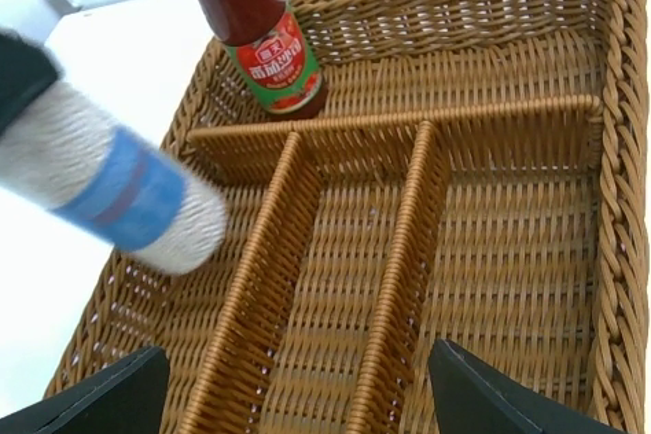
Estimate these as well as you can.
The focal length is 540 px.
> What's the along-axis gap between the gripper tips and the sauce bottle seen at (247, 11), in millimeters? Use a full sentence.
In the pointing direction, the distance still to close between the jaws and the sauce bottle seen at (247, 11) is 258 millimeters.
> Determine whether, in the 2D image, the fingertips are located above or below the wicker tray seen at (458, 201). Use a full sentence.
In the 2D image, the fingertips are below the wicker tray seen at (458, 201).
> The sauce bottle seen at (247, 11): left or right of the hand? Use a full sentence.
To line up with the sauce bottle seen at (247, 11), the gripper must shift left.
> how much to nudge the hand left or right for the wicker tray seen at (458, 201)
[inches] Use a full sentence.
Taken left-right from the claw, the wicker tray seen at (458, 201) is located 3.6 inches right.
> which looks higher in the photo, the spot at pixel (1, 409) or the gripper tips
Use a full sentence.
The gripper tips are higher in the photo.
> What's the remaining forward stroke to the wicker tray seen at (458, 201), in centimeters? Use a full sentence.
The forward distance from the fingertips along the approach axis to the wicker tray seen at (458, 201) is 16.4 centimeters.
